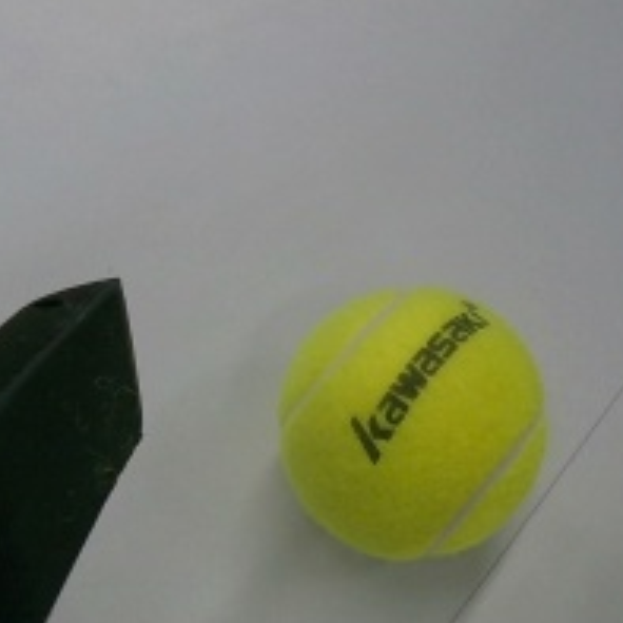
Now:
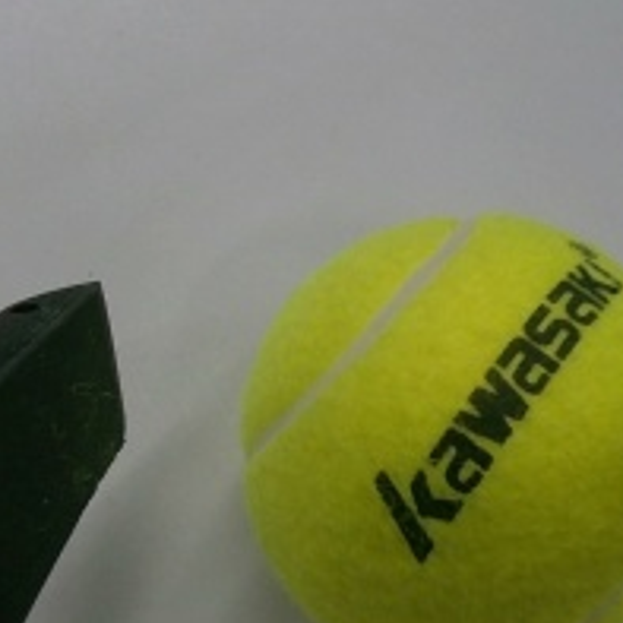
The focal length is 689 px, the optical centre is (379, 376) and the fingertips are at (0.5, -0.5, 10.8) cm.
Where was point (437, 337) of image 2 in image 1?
[382, 348]
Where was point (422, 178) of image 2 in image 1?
[395, 268]
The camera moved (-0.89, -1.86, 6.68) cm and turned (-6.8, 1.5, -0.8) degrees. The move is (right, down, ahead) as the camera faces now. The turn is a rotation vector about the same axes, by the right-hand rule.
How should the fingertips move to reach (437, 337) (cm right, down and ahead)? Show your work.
Match in image 1: (382, 348)
Lens distortion: small
With the camera's turn undone = (382, 348) rotated by (6.8, -1.5, 0.8) degrees = (365, 265)
Shift in x = 365 - 437 = -72 px
Pixels from centre = 365 - 379 = -14 px
Depth = (focal length * move right - pixels from centre * move ahead) / shift = (689 * (-0.89) - (-14) * 6.68) / (-72) = (-613.21 - (-93.52)) / (-72) = -519.69 / (-72) = 7.2 cm
Right of the camera = (x - centre x) * depth / focal length = (437 - 379) * 7.2 / 689 = 0.6 cm
Down from the camera = (y - centre y) * depth / focal length = (337 - 376) * 7.2 / 689 = -0.4 cm
Offset = (right, down, depth) - fingertips = (0.6, -0.4, 7.2) - (0.5, -0.5, 10.8) = (0.1, 0.1, -3.6) cm
Is that point where the fingertips would close? maybe
